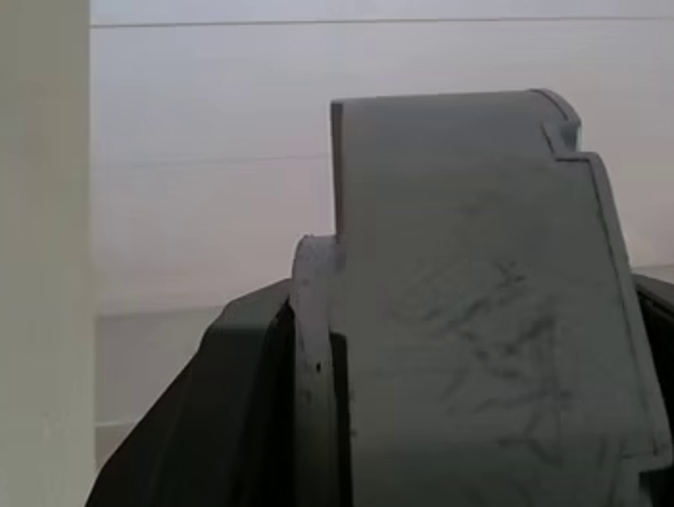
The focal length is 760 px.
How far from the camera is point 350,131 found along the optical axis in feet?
0.310

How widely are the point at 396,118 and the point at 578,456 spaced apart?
47 millimetres

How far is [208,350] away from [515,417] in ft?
0.101

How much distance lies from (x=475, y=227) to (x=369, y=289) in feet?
0.047

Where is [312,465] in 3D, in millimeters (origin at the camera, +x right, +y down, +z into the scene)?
(-2, 21, 76)

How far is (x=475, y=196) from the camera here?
3.40 inches

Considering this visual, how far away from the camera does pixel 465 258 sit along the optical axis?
8.1 cm

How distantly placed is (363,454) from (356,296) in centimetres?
1.7

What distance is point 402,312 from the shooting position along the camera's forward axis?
77mm

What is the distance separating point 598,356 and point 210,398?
0.038 m

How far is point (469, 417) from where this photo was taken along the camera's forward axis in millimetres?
71

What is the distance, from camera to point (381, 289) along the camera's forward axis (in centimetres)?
7.9

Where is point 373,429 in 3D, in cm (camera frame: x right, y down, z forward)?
(0.3, 1.6, 7.0)

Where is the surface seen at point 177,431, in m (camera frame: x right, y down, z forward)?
(-0.014, 0.016, 0.067)

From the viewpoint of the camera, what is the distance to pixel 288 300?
8.9 centimetres

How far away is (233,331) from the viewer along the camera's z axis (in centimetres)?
8.1

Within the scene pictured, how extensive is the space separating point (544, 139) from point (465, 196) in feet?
0.047

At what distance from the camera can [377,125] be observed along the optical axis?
9.5 cm
